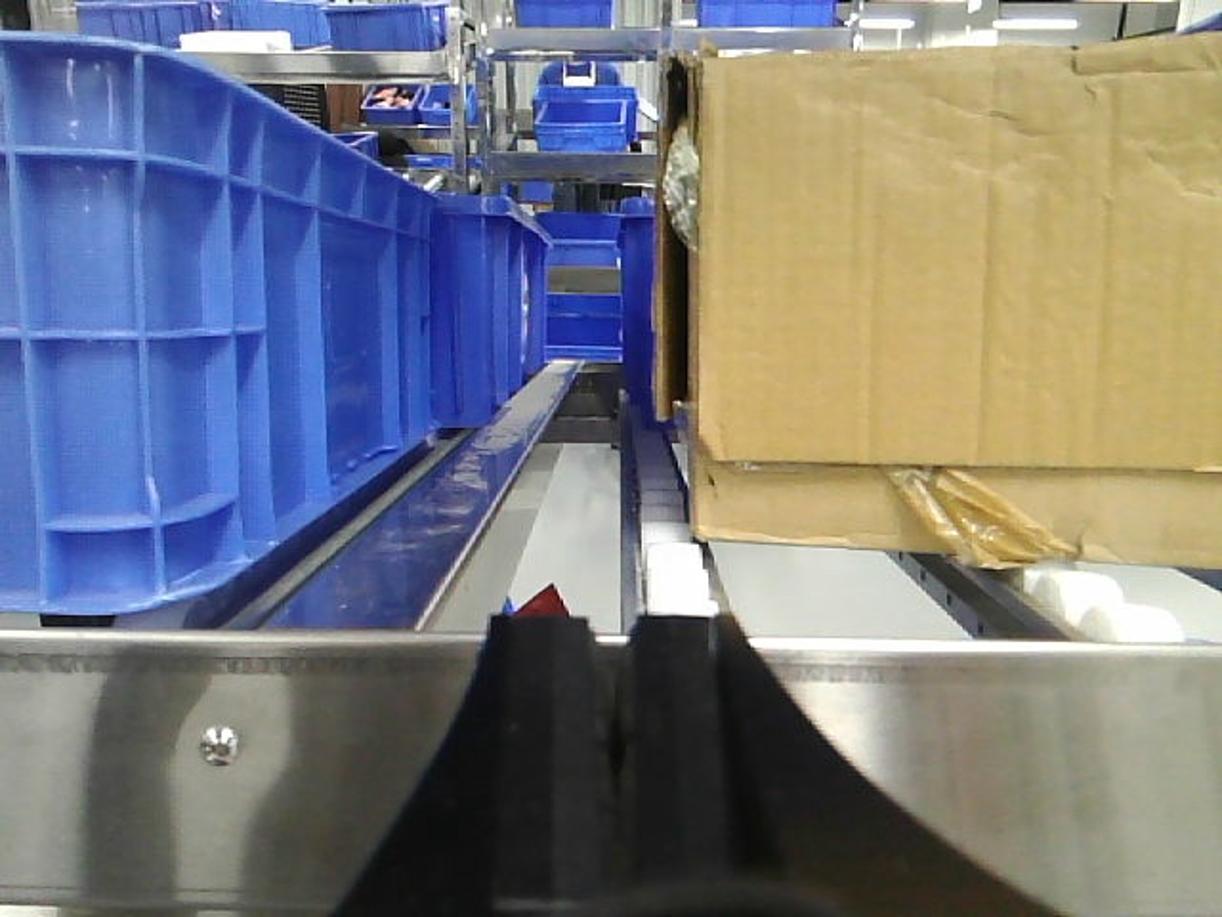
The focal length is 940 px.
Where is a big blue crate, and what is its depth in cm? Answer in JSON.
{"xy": [193, 325], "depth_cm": 29.3}
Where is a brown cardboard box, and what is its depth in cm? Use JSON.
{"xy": [955, 251], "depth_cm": 35.7}
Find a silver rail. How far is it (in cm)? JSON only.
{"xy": [251, 767], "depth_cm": 23.6}
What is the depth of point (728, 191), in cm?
36.4
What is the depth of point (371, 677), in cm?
23.9
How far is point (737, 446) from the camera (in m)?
0.375
